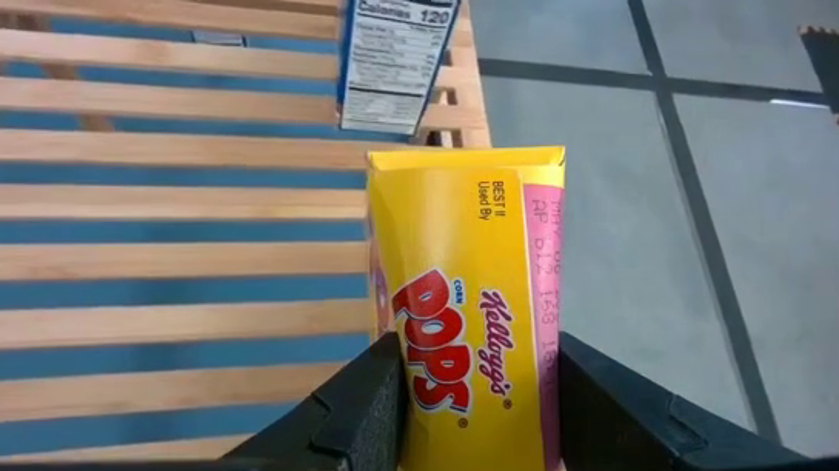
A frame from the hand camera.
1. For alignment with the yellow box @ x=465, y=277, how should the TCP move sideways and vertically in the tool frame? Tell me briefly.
About 0.006 m left and 0.023 m up.
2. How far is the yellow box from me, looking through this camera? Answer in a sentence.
It's roughly 0.092 m from the lens.
